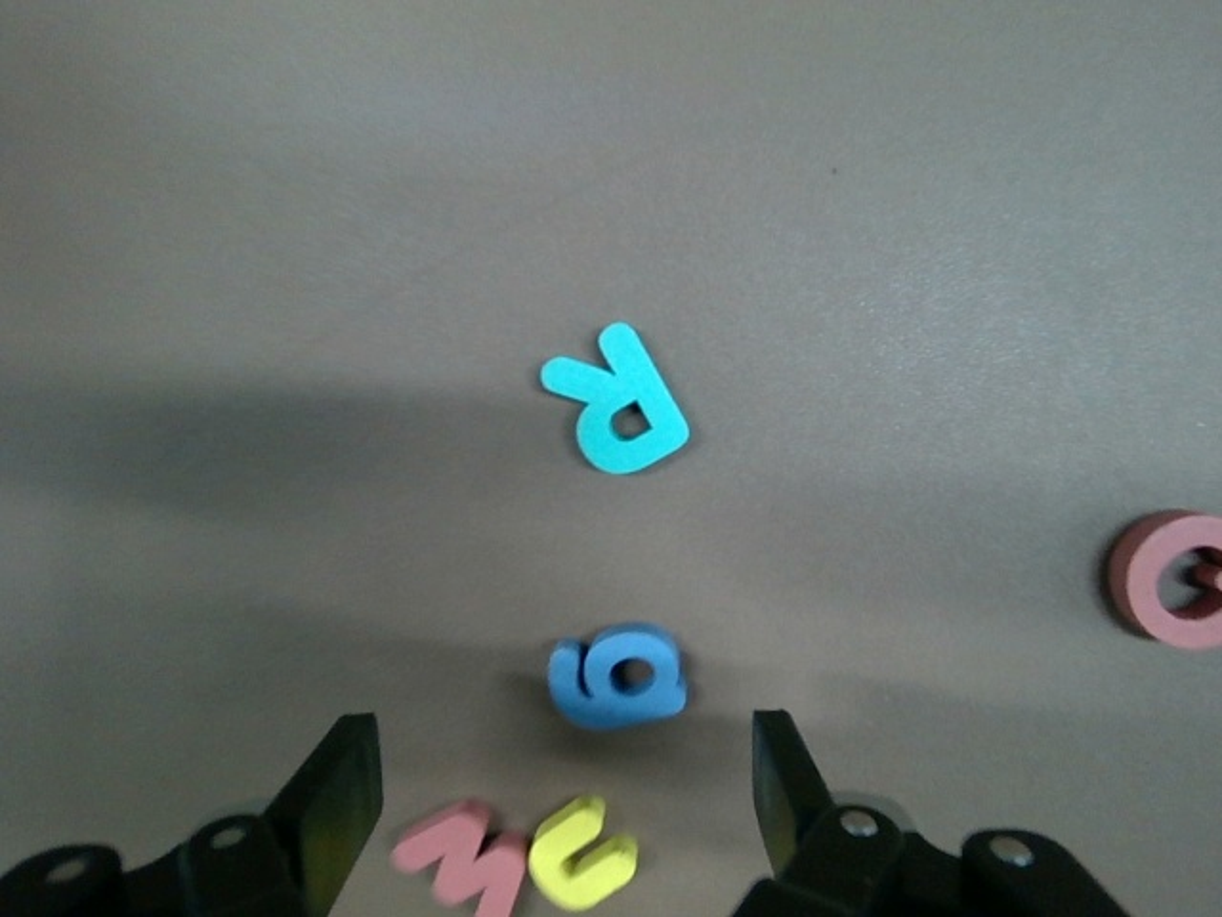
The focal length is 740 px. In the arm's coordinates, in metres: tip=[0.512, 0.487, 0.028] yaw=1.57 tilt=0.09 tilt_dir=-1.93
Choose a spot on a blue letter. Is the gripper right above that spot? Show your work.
Blue letter: at (615, 677)
Where the gripper would land: (579, 689)
Offset right in the picture ~ 0.009 m
Offset up in the picture ~ 0.002 m
Picture right, in the arm's axes = (cos(yaw), sin(yaw)) = (cos(1.57), sin(1.57)) = (0.001, 1.000)
Picture up, in the arm's axes = (-sin(yaw), cos(yaw)) = (-1.000, 0.001)
Move = offset right * picture right + offset up * picture up = 0.009 * (0.001, 1.000) + 0.002 * (-1.000, 0.001) = (-0.002, 0.009) m
New position = tip + move = (0.512, 0.487) + (-0.002, 0.009) = (0.510, 0.496) m
Distance to move = sqrt((-0.002)**2 + 0.009**2) = 0.009 m
Lined up (within 0.02 m)? 0.009 < 0.02, so yes
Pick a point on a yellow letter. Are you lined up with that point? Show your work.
Yellow letter: at (581, 854)
Where the gripper would land: (579, 689)
Offset right in the picture ~ -0.001 m
Offset up in the picture ~ -0.048 m
Picture right, in the arm's axes = (cos(yaw), sin(yaw)) = (cos(1.57), sin(1.57)) = (0.001, 1.000)
Picture up, in the arm's axes = (-sin(yaw), cos(yaw)) = (-1.000, 0.001)
Move = offset right * picture right + offset up * picture up = -0.001 * (0.001, 1.000) + (-0.048) * (-1.000, 0.001) = (0.048, -0.001) m
New position = tip + move = (0.512, 0.487) + (0.048, -0.001) = (0.560, 0.486) m
Distance to move = sqrt(0.048**2 + (-0.001)**2) = 0.048 m
Lined up (within 0.02 m)? 0.048 >= 0.02, so no
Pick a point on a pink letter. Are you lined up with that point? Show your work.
Pink letter: at (464, 860)
Where the gripper would land: (579, 689)
Offset right in the picture ~ -0.031 m
Offset up in the picture ~ -0.047 m
Picture right, in the arm's axes = (cos(yaw), sin(yaw)) = (cos(1.57), sin(1.57)) = (0.001, 1.000)
Picture up, in the arm's axes = (-sin(yaw), cos(yaw)) = (-1.000, 0.001)
Move = offset right * picture right + offset up * picture up = -0.031 * (0.001, 1.000) + (-0.047) * (-1.000, 0.001) = (0.047, -0.031) m
New position = tip + move = (0.512, 0.487) + (0.047, -0.031) = (0.559, 0.456) m
Distance to move = sqrt(0.047**2 + (-0.031)**2) = 0.056 m
Lined up (within 0.02 m)? 0.056 >= 0.02, so no
